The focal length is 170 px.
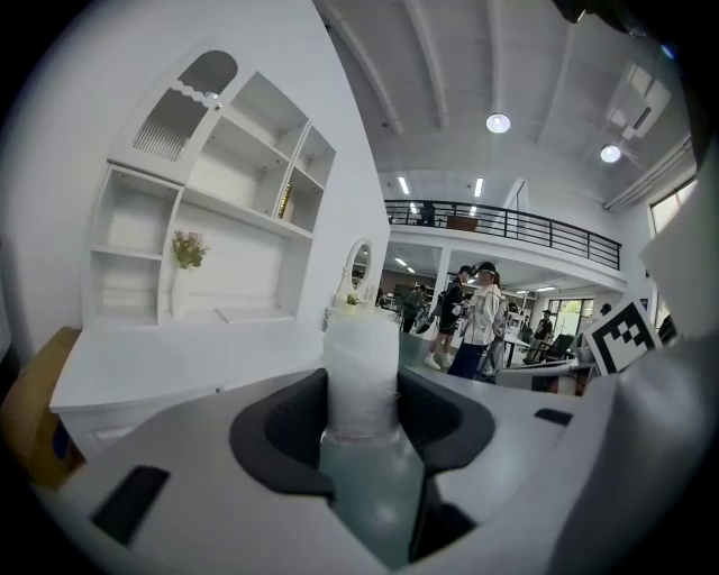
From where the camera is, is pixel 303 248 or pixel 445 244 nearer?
pixel 303 248

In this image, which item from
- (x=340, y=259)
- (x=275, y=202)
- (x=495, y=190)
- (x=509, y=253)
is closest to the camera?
(x=275, y=202)

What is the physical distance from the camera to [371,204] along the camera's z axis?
6.470 feet

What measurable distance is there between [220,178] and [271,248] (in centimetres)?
49.9

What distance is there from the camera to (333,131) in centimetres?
109.8

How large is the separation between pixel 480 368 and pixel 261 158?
3.284m

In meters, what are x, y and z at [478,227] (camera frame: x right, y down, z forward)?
(2.912, -1.495, 3.546)

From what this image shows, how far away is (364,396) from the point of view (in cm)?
7.9

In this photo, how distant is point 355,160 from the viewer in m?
1.468

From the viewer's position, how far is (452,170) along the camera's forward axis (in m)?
4.066

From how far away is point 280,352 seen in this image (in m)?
0.572

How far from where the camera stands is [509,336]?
201.8cm

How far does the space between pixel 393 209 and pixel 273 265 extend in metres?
4.460

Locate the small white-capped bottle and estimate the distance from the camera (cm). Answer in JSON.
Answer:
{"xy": [362, 377], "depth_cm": 8.1}

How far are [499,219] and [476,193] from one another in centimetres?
193.1

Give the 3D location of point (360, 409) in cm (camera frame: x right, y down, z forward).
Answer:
(0.0, 6.4, 7.8)

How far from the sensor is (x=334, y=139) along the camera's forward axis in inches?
44.80

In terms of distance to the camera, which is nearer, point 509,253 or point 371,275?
point 371,275
